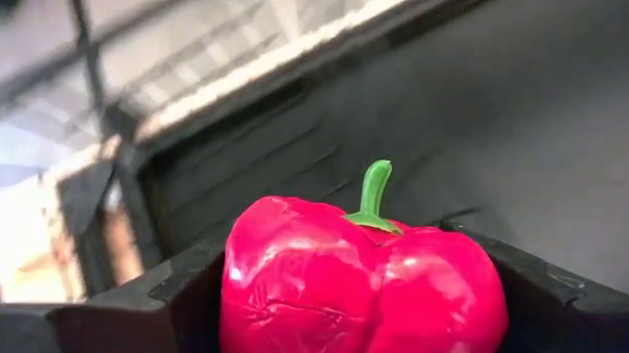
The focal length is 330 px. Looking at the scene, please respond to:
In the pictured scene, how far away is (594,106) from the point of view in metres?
0.235

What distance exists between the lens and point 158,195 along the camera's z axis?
0.940 feet

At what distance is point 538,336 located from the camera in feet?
0.211

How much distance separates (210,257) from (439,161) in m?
0.212

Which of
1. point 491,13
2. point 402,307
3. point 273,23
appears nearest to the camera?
point 402,307

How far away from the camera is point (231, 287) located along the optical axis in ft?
0.243

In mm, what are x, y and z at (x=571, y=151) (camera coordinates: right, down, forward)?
(185, -18, 232)

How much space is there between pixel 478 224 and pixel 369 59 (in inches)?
6.21

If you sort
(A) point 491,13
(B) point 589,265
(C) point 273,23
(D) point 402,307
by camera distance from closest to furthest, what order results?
(D) point 402,307 → (B) point 589,265 → (A) point 491,13 → (C) point 273,23

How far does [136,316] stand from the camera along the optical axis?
0.050 meters

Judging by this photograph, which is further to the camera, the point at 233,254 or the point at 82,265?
the point at 82,265

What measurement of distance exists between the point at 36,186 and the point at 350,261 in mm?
375

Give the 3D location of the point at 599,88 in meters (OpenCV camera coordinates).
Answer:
(0.209, -0.065, 0.237)

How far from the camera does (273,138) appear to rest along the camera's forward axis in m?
0.278

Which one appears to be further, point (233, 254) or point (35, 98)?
point (35, 98)

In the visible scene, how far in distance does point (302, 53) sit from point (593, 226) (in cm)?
25.6

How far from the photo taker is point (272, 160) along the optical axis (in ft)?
0.902

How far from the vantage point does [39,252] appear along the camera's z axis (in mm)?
304

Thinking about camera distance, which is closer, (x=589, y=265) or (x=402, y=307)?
(x=402, y=307)

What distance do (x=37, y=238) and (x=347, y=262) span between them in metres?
0.359

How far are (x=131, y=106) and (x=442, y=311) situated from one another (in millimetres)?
337

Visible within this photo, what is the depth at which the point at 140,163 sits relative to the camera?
28.5 cm

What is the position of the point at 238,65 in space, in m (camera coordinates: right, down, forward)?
(-0.071, -0.105, 0.309)
